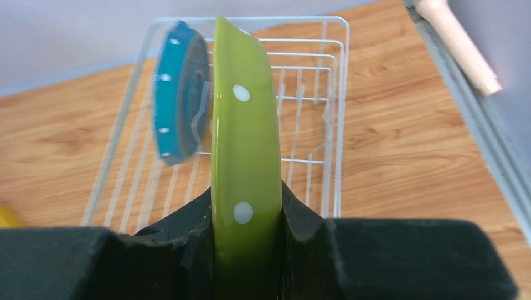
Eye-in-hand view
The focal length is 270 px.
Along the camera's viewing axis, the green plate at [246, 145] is 0.091m out.
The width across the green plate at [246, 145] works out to 0.024m.
